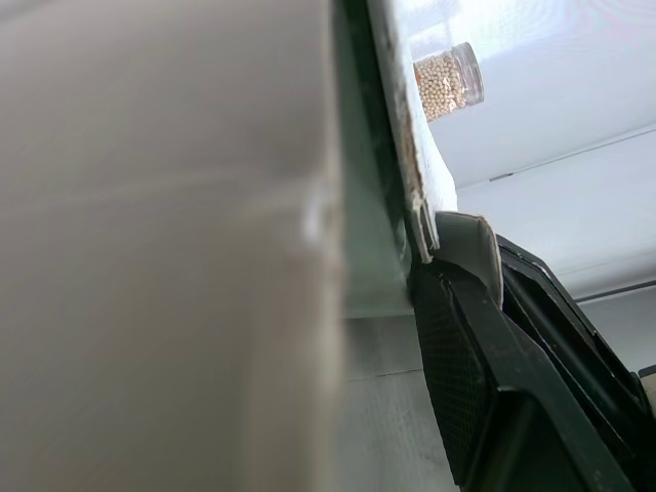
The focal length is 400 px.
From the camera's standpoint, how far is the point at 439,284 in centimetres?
8.1

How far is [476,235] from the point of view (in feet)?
0.29

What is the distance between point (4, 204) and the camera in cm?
11.7

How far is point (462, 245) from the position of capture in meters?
0.09

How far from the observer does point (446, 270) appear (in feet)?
0.28

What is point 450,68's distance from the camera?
0.43m

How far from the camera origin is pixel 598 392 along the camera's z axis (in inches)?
3.85

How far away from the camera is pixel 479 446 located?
0.06 metres

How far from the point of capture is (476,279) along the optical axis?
0.08 meters
